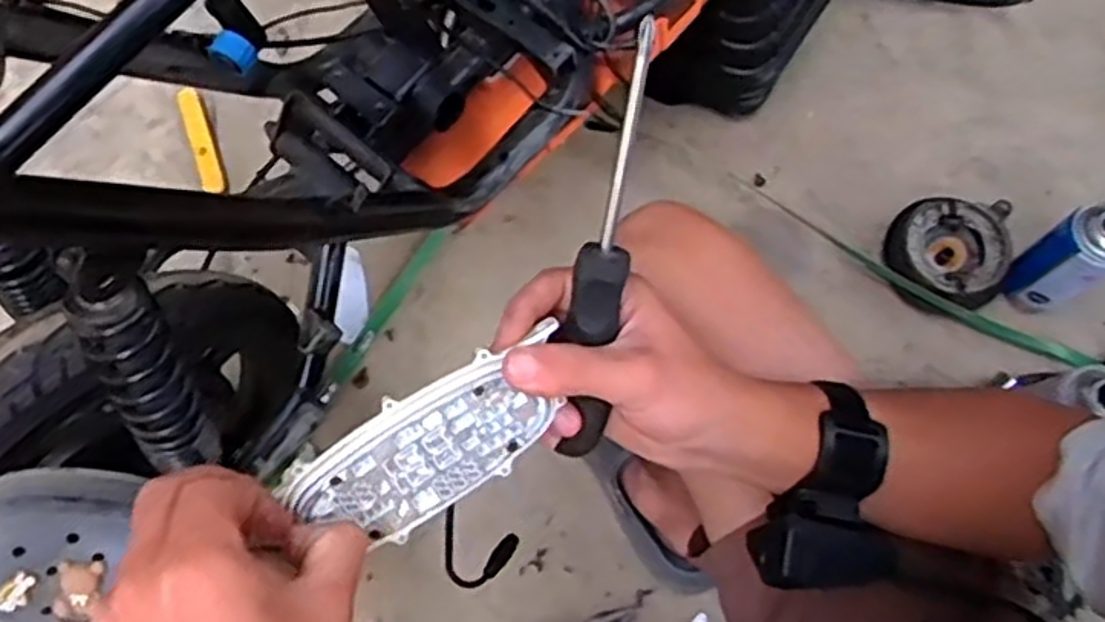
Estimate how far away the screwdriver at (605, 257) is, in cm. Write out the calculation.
Edges: (640, 21), (580, 455)
Actual span parallel to the image plane ≈ 19.1 cm
Apparent span = √((640 − 580)² + (455 − 21)²) = 438 px
Focal length ≈ 860 px
Distance = focal length × actual span ÷ apparent span = 860 × 19.1 ÷ 438 = 37.5 cm
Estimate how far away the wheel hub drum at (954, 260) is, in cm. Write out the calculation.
Edges: (881, 252), (1012, 252)
Actual span parallel to the image plane ≈ 13.9 cm
Apparent span = 1012 − 881 = 131 px
Distance = focal length × actual span ÷ apparent span = 860 × 13.9 ÷ 131 = 91.3 cm
